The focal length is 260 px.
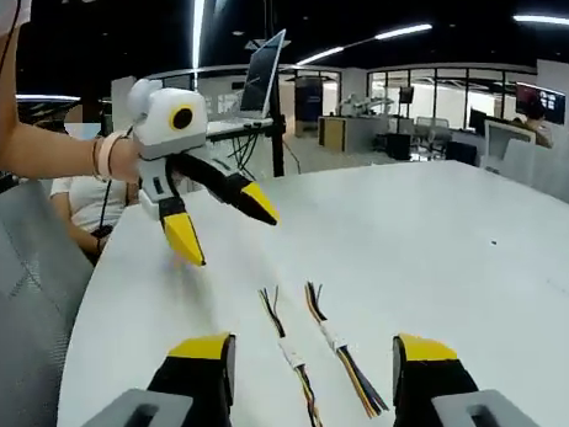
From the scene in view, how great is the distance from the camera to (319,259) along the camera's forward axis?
1.064ft

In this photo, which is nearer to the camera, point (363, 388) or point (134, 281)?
point (363, 388)

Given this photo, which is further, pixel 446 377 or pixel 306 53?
pixel 306 53

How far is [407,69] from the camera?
5.069 m

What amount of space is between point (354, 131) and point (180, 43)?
13.234ft

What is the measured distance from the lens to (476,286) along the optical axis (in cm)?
23.8

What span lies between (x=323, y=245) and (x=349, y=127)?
4.979 meters

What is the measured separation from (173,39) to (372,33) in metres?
3.947

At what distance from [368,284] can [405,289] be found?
0.042 metres

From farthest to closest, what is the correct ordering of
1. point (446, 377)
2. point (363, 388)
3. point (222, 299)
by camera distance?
point (222, 299), point (363, 388), point (446, 377)

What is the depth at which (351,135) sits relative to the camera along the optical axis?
4.929 metres

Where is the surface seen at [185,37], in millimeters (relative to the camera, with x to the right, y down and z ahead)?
(-2004, -3412, 3950)

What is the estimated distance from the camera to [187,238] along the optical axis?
0.685 feet

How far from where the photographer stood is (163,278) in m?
0.296

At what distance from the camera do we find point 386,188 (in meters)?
0.576

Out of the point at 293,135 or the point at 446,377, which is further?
the point at 293,135

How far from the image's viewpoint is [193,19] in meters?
3.223

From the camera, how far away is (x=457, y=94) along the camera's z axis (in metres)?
4.382

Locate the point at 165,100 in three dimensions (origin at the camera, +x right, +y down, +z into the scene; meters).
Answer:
(-0.116, -0.108, 0.215)

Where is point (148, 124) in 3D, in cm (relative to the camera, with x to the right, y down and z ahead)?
(-13.1, -8.5, 21.5)

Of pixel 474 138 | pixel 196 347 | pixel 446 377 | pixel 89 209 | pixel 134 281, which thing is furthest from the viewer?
pixel 474 138

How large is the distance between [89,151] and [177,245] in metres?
0.177

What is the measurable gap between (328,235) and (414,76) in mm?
6441
